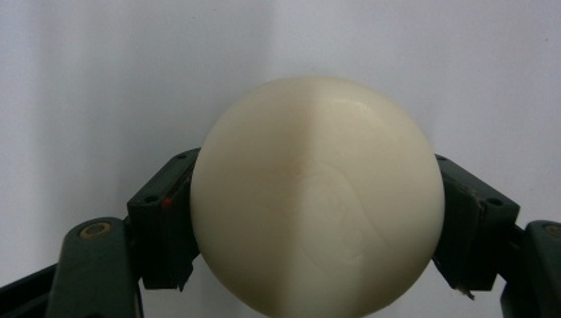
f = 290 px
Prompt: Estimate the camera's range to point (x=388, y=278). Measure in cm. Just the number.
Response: 6.9

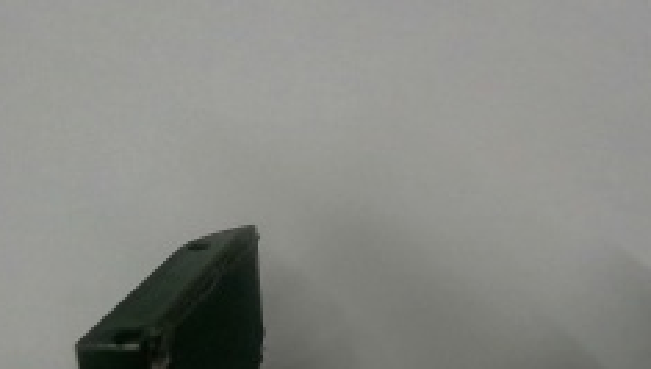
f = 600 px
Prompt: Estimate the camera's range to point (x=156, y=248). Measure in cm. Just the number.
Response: 14.3

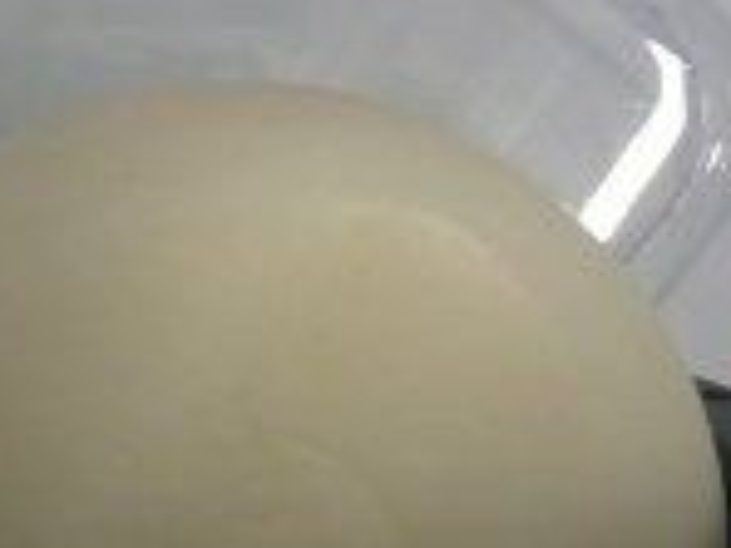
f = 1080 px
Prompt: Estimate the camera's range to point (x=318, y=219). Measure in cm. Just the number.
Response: 7.0

